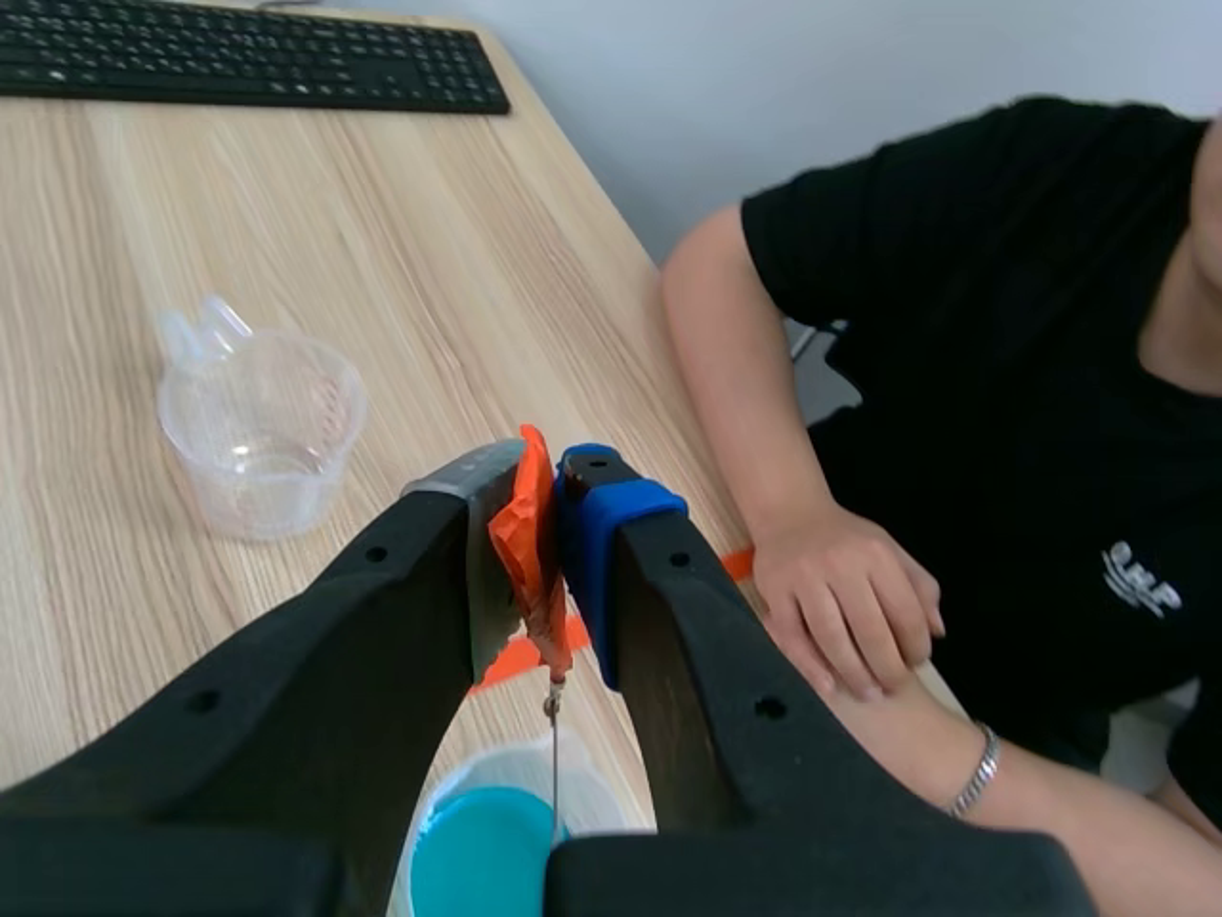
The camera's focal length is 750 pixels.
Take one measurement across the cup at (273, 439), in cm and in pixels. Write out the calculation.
Physical size ≈ 9.2 cm
Edge pixels: (159, 389), (342, 470)
Size in pixels = sqrt((342 - 159)^2 + (470 - 389)^2) = 200 px
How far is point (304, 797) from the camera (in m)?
0.07
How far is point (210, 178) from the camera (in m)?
0.55
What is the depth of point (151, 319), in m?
0.47
